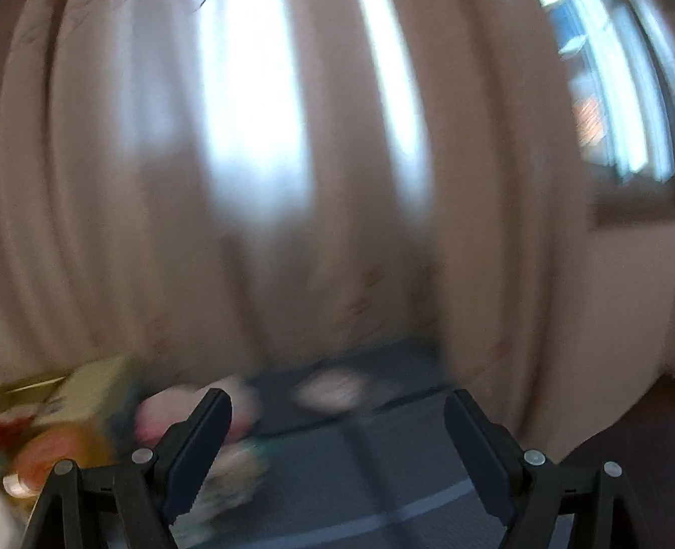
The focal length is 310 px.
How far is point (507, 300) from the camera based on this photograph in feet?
0.729

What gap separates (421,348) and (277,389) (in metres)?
0.163

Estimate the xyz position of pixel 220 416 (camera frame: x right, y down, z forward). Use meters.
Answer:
(-0.040, 0.047, 0.092)

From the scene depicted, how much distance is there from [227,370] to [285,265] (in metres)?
0.136

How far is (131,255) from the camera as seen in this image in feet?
0.875

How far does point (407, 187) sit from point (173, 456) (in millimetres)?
308

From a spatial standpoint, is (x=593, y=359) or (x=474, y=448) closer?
(x=474, y=448)

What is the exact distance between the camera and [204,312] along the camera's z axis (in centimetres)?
29.7

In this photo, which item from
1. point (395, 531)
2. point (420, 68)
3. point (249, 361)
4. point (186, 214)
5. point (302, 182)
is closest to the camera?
point (395, 531)

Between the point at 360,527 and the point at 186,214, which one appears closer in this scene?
the point at 360,527

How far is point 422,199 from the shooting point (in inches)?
12.62

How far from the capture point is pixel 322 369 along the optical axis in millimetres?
296

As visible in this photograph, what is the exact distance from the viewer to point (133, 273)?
27.3 cm

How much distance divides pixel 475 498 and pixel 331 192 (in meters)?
0.280

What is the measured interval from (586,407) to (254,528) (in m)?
0.739

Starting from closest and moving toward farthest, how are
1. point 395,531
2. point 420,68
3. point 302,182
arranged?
point 395,531
point 420,68
point 302,182

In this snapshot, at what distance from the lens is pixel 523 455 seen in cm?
6.2

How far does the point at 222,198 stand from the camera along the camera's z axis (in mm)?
280

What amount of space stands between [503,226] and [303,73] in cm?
22.8

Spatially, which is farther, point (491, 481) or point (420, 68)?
point (420, 68)

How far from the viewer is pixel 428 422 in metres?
0.215

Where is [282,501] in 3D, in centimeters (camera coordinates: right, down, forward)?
(-3.6, 14.4, 15.7)

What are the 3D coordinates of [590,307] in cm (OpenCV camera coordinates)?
(52.3, 5.2, 47.8)
